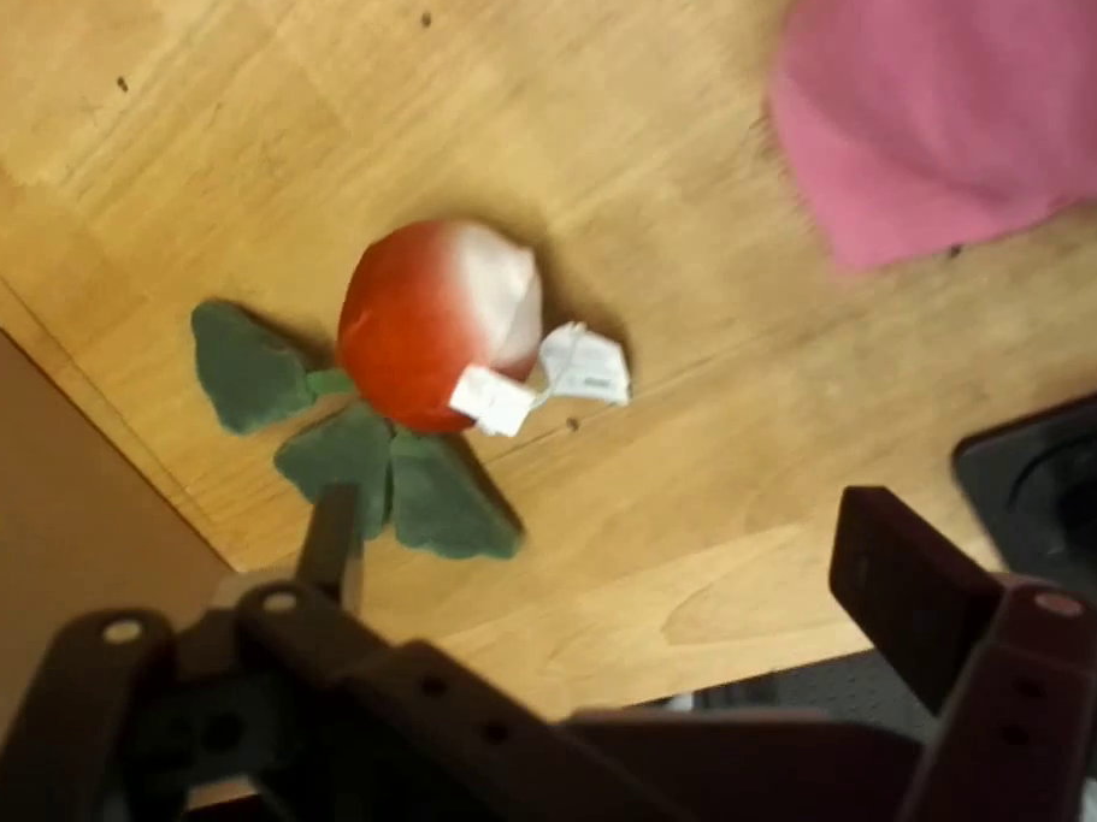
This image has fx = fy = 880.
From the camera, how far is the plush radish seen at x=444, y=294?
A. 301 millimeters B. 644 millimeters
A
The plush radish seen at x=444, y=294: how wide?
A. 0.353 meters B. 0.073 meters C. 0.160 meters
B
